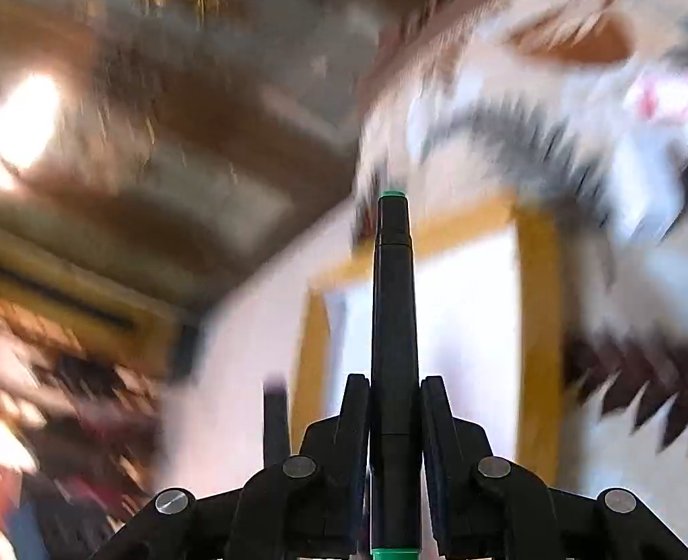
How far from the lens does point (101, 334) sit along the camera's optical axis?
2.51 meters

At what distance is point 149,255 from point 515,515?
2.33 meters

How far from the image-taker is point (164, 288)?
242.3cm

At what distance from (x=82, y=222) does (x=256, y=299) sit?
3.446ft

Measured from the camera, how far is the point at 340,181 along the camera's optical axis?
146.9cm

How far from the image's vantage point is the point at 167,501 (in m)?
0.07

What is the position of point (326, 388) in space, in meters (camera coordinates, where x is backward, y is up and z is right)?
(-0.376, -0.100, -0.017)

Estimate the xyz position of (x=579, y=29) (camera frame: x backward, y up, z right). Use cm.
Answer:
(-23.7, 19.5, 17.2)

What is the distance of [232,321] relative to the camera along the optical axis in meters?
2.27

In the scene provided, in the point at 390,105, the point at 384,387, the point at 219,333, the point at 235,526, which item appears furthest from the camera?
the point at 219,333

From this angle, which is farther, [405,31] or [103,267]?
[103,267]

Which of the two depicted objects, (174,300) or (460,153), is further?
(174,300)

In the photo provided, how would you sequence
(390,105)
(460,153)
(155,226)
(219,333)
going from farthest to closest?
(219,333) → (155,226) → (390,105) → (460,153)

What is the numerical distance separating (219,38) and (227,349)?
1619mm

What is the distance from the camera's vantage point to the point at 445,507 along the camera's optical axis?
0.07 m

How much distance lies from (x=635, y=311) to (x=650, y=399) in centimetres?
4.9

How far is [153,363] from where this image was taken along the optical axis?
2.62m

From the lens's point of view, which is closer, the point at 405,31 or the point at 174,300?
the point at 405,31

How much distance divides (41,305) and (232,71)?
7.508 ft

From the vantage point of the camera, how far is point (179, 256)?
6.796 feet

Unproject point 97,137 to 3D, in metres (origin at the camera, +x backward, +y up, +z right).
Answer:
(-1.355, 0.552, -0.978)

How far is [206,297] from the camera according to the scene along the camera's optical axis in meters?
2.46

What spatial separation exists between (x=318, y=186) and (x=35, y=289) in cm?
217.5
